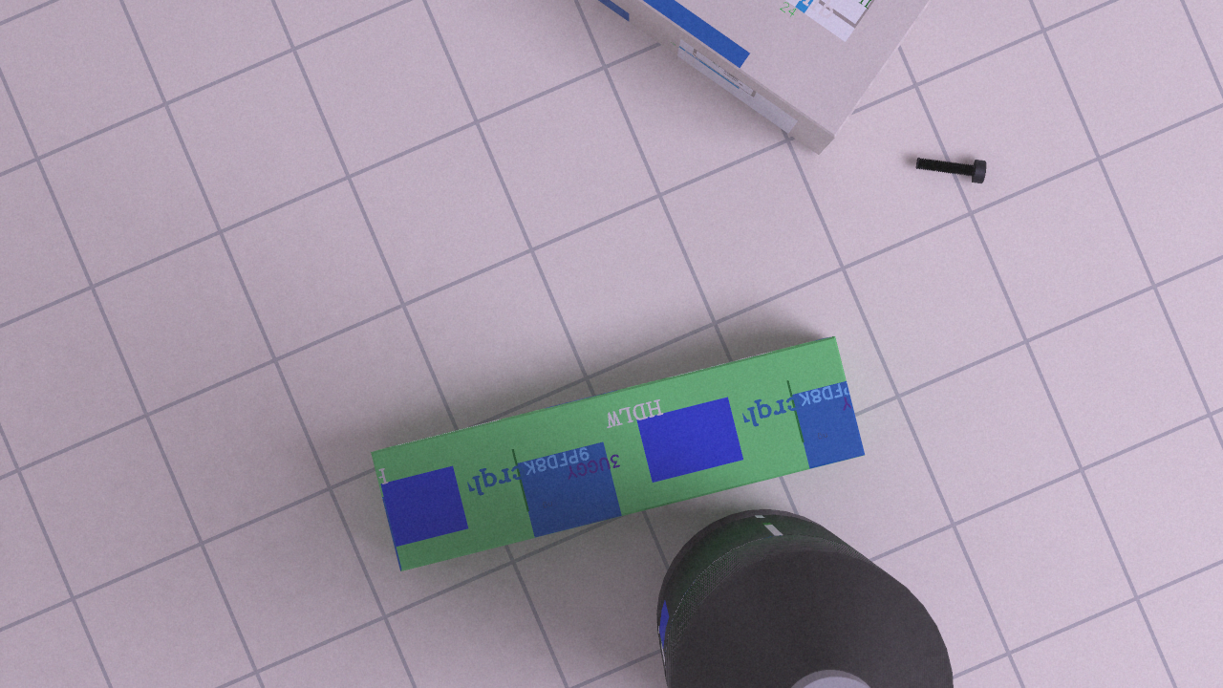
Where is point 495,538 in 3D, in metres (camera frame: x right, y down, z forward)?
(-0.046, 0.076, 0.939)

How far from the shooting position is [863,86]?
906mm

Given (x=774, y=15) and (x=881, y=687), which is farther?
(x=774, y=15)

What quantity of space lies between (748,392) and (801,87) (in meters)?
0.122

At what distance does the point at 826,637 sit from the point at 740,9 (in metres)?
0.296

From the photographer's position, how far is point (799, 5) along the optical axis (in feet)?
2.974

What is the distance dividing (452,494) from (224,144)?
0.572 ft

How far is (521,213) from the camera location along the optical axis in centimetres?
97.8

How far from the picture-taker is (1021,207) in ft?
3.209

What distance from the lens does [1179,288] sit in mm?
978

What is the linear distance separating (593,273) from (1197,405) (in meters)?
0.252

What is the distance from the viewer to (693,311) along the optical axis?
38.48 inches

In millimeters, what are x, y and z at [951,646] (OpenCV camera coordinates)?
(138, 123, 976)

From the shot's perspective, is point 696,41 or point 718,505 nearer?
point 696,41

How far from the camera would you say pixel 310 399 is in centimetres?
97.7

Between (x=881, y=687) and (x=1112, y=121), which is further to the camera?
(x=1112, y=121)

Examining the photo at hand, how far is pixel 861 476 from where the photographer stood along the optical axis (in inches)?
38.45
